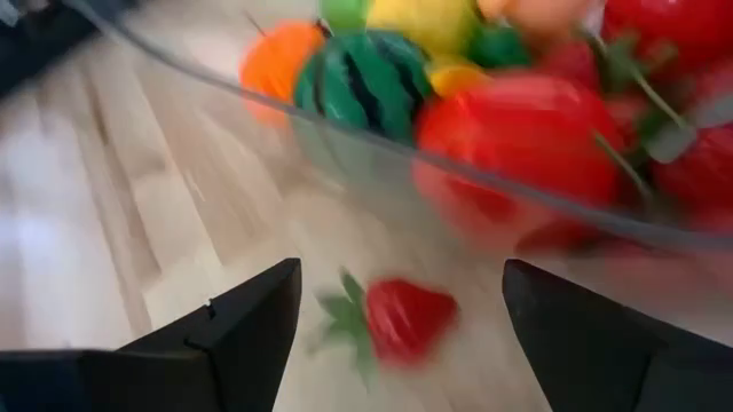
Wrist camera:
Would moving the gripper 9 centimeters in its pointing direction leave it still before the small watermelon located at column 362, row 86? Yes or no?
no
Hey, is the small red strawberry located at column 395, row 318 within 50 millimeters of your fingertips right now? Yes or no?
yes
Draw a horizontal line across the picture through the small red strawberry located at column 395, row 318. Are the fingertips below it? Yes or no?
no
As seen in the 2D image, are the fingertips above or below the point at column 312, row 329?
above
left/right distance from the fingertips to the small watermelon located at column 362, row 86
13 millimeters to the left
